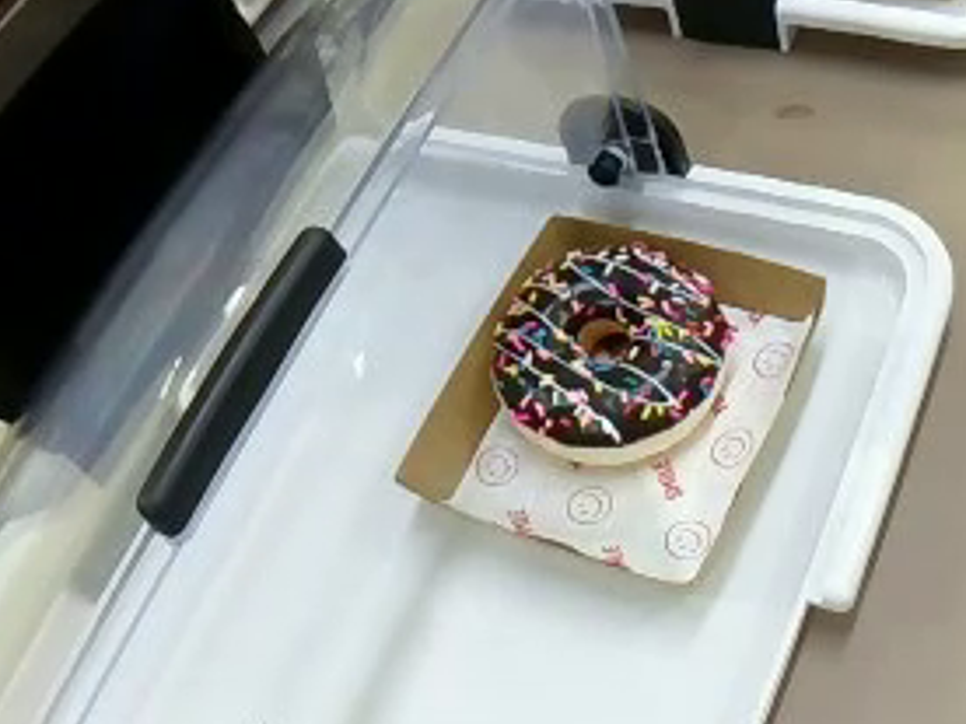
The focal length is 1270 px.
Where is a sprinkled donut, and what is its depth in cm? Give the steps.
Pixel: (614, 341)
Endpoints: (553, 453), (667, 257)
Span in pixels = √((667 - 553)² + (453 - 257)²) = 227 px
Actual span ≈ 9.2 cm
Depth = focal length · actual span / span in pixels = 1270 · 9.2 / 227 = 51.5 cm
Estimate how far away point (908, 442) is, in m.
0.492
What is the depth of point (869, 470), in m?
0.459
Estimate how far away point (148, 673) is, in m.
0.495
